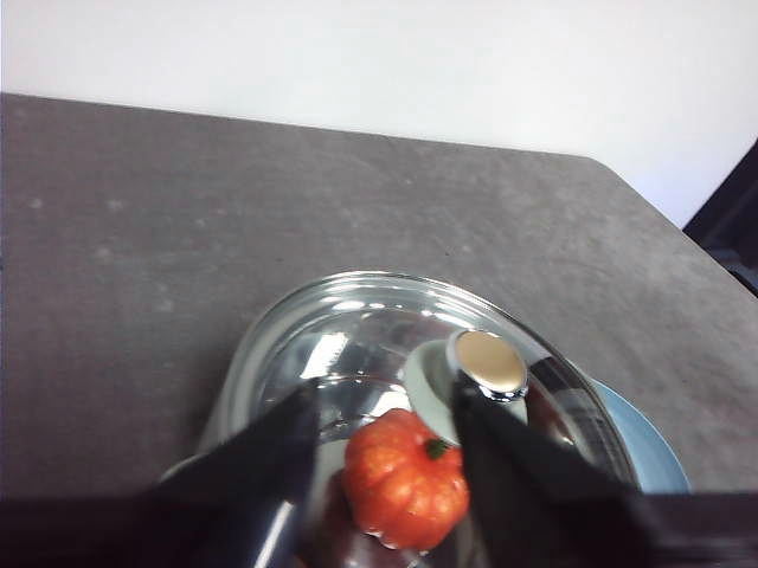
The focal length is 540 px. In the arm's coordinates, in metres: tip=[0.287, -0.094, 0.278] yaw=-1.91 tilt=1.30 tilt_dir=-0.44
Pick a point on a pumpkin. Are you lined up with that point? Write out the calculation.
Pumpkin: at (406, 490)
Spot straight below the gripper: below the picture
Offset right in the picture ~ 0.066 m
Offset up in the picture ~ 0.081 m
Picture right, in the arm's axes = (cos(yaw), sin(yaw)) = (cos(-1.91), sin(-1.91)) = (-0.333, -0.943)
Picture up, in the arm's axes = (-sin(yaw), cos(yaw)) = (0.943, -0.333)
Move = offset right * picture right + offset up * picture up = 0.066 * (-0.333, -0.943) + 0.081 * (0.943, -0.333) = (0.054, -0.089) m
Target = tip + move = (0.287, -0.094) + (0.054, -0.089) = (0.341, -0.183) m
Distance to move = sqrt(0.054**2 + (-0.089)**2) = 0.104 m
Lined up (within 0.02 m)? 0.104 >= 0.02, so no
